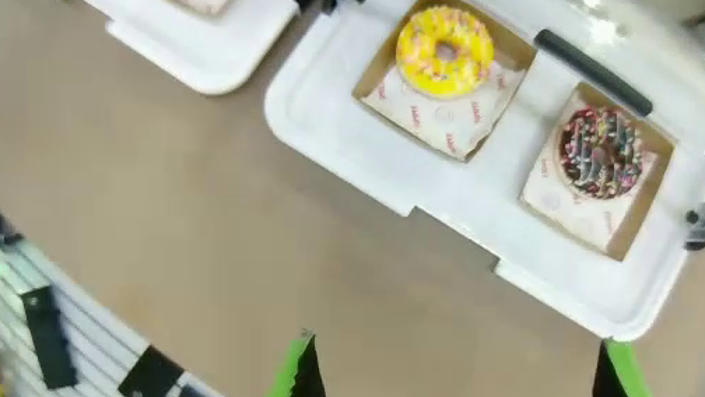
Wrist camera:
- If a robot cleared objects in order of distance from the camera, nearest first, would the yellow donut be cleared before the black handle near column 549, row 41?
- no
- Which side of the yellow donut, left or right in the camera view, faces away from the black handle?
- left
- Pushing the black handle rightward: does that bring it nearer the image centre?
- no
- To stretch a string straight from the camera to one object, which needs the longer string, the yellow donut or the black handle?
- the yellow donut
